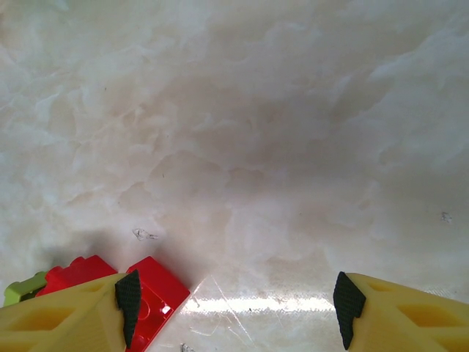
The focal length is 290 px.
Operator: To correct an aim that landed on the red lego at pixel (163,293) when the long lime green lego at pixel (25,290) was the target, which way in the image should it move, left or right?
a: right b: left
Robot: b
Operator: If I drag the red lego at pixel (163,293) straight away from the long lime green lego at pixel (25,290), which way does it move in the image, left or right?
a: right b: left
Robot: a
